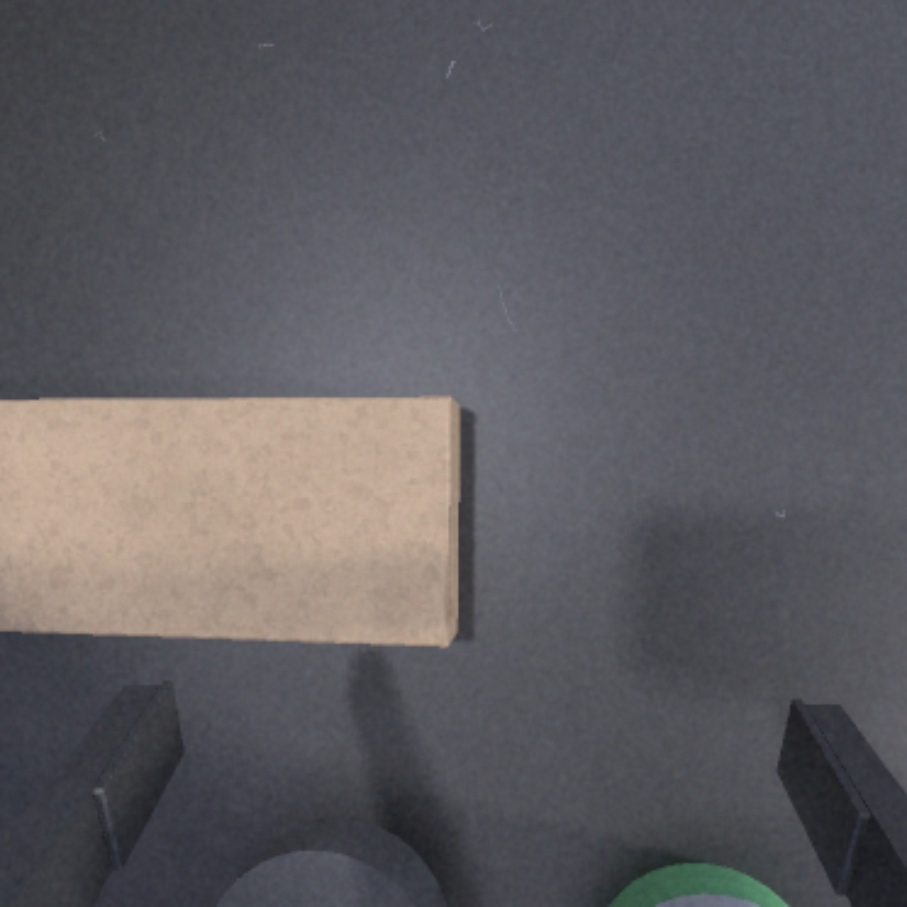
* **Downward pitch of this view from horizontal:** 82 deg
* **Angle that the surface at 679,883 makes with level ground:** 90 deg
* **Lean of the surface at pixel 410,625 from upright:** 90 deg
